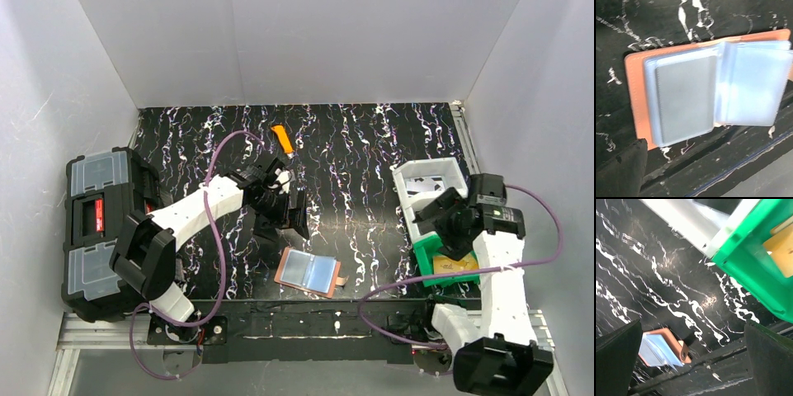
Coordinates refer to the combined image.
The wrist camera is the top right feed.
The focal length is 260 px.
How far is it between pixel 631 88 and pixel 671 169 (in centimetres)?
13.9

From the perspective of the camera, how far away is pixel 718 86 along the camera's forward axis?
0.25m

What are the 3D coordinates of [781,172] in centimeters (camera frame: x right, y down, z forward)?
(16.7, 14.2, 47.4)

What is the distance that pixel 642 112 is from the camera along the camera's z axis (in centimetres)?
22.9

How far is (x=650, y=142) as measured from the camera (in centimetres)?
25.5

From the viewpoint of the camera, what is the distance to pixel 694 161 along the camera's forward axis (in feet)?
1.06

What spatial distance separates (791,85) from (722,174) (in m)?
0.16

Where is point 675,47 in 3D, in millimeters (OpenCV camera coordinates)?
(-14, -40, 210)

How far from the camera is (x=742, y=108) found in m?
0.27

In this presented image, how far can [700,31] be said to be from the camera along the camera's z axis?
0.21 metres

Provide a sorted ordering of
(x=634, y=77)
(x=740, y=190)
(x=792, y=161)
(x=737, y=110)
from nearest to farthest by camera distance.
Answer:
(x=634, y=77) < (x=737, y=110) < (x=740, y=190) < (x=792, y=161)

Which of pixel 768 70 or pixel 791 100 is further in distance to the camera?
pixel 791 100

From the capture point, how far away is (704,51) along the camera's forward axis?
0.21 m

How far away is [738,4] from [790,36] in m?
0.08

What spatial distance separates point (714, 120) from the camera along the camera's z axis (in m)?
0.27

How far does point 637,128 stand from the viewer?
0.24 meters

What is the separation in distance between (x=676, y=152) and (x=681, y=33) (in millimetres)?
141

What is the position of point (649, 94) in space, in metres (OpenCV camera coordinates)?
(-0.035, -0.003, 0.217)

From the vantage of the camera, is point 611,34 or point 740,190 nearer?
point 611,34

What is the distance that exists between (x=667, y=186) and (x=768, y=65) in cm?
19.9

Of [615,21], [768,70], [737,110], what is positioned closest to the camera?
[615,21]

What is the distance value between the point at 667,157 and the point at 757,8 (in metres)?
0.18
